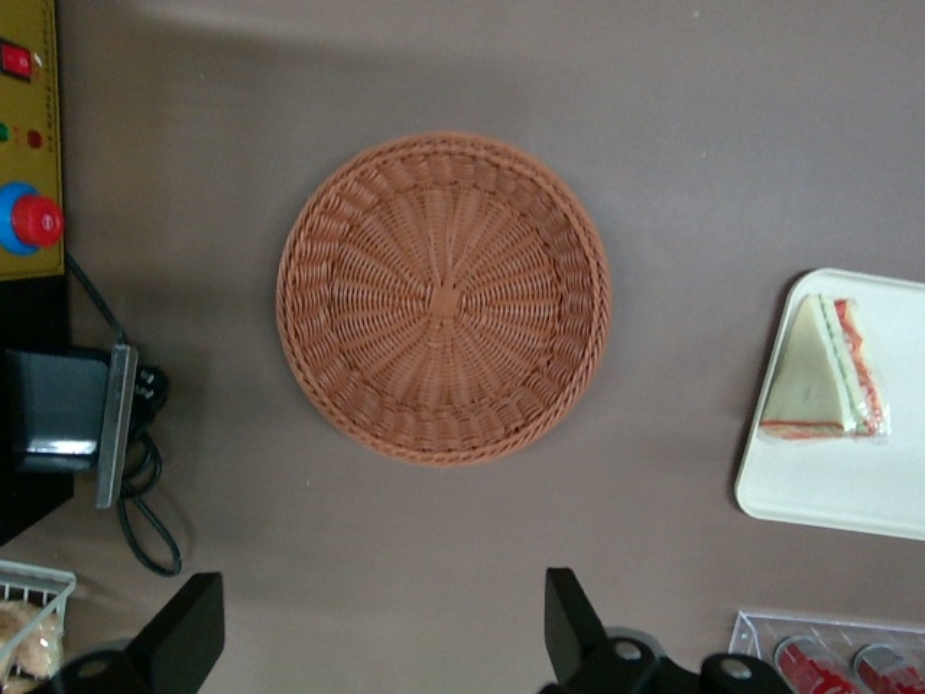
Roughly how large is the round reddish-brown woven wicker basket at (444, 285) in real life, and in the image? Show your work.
Real size ≈ 29.2 cm
Edges: (276, 299), (609, 299)
Size in the image = 609 - 276 = 333 px
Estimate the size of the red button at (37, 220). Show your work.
Real size ≈ 4.0 cm
Edges: (37, 195), (37, 246)
Size in the image = 246 - 195 = 51 px
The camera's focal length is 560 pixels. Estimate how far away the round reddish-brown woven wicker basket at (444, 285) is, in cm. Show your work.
Depth = focal length · real size / size in the image = 560 · 29.2 / 333 = 49.1 cm
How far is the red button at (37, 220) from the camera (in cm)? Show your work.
Depth = focal length · real size / size in the image = 560 · 4.0 / 51 = 43.9 cm
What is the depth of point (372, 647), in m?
0.63
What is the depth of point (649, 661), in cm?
10.0
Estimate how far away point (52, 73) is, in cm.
48.1
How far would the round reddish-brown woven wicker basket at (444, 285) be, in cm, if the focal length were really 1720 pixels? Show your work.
Depth = focal length · real size / size in the image = 1720 · 29.2 / 333 = 150.8 cm
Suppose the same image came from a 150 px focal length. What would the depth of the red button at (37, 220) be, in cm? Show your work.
Depth = focal length · real size / size in the image = 150 · 4.0 / 51 = 11.8 cm
